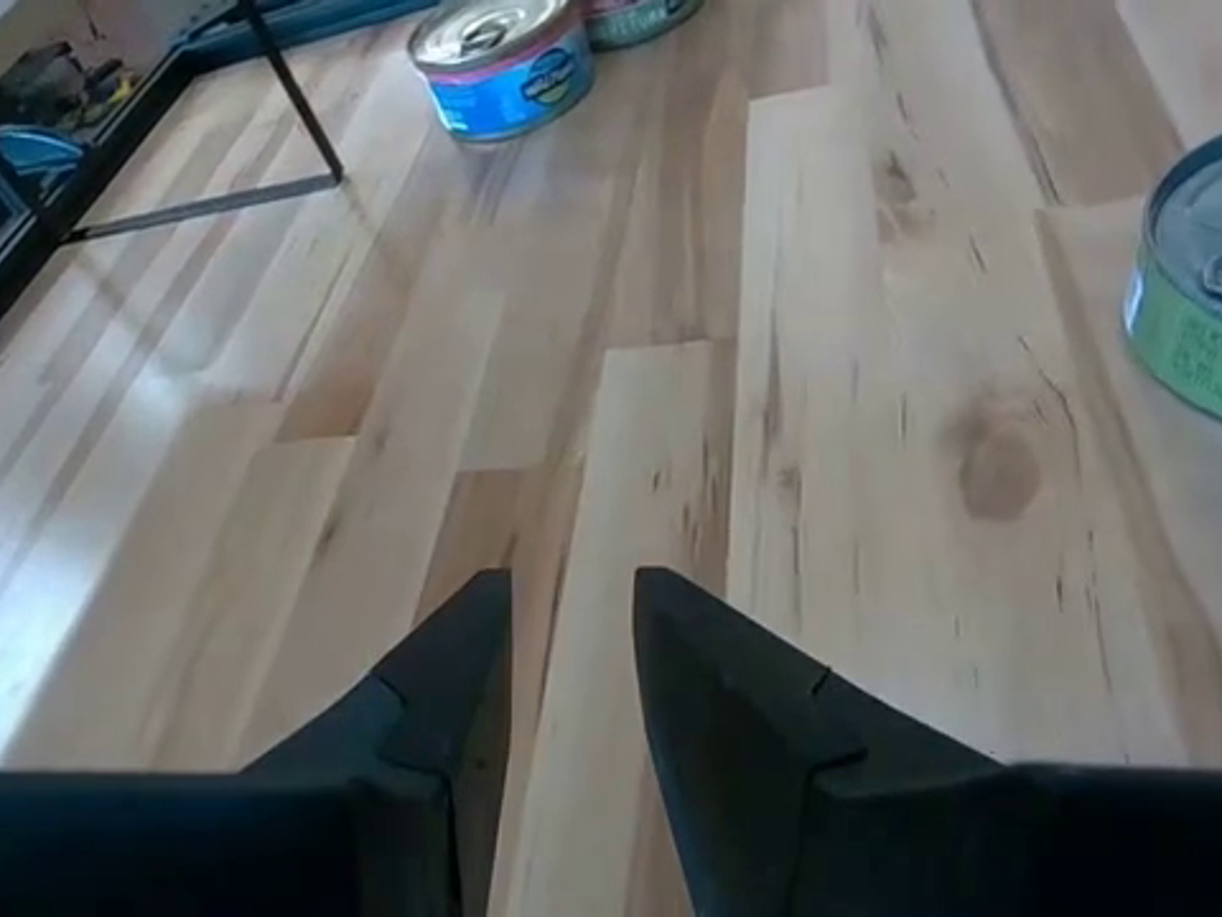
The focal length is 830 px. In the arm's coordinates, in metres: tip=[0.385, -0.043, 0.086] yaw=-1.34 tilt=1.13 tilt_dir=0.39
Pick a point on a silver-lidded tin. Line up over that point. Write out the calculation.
Silver-lidded tin: at (497, 49)
Spot straight below the gripper: (702, 845)
Error right in the picture ≈ -0.028 m
Error up in the picture ≈ 0.327 m
Picture right, in the arm's axes = (cos(yaw), sin(yaw)) = (cos(-1.34), sin(-1.34)) = (0.229, -0.973)
Picture up, in the arm's axes = (-sin(yaw), cos(yaw)) = (0.973, 0.229)
Move = error right × picture right + error up × picture up = -0.028 × (0.229, -0.973) + 0.327 × (0.973, 0.229) = (0.312, 0.102) m
Goal = tip + move = (0.385, -0.043) + (0.312, 0.102) = (0.697, 0.059) m
Length of the move = √(0.312² + 0.102²) = 0.328 m
Lined up before the move (within 0.02 m)? 0.328 ≥ 0.02, so no
